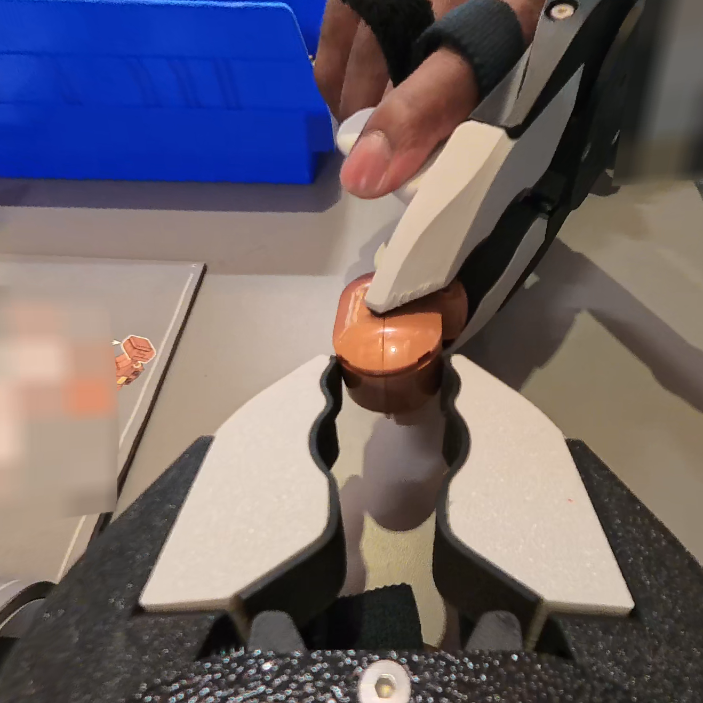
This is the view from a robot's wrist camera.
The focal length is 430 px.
Depth-wise, of the point at x=338, y=244 and the point at x=615, y=374, the nearer is the point at x=615, y=374.
The straight-line distance between the point at x=338, y=244 and the point at x=378, y=386 is 182mm.
Of the point at x=251, y=118 and the point at x=378, y=386, the shallower in depth is the point at x=378, y=386.
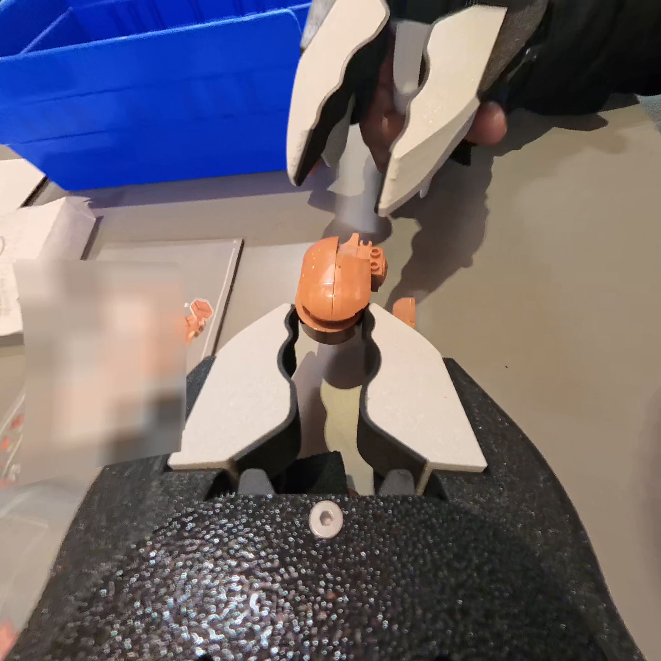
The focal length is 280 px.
Depth-wise, of the point at x=406, y=220 and the point at x=49, y=513, the nearer is the point at x=49, y=513.
The straight-line distance between the point at x=398, y=424 and the point at x=533, y=128 is 307mm.
Of the point at x=482, y=234 and the point at x=533, y=128, the shallower in depth is the point at x=482, y=234.
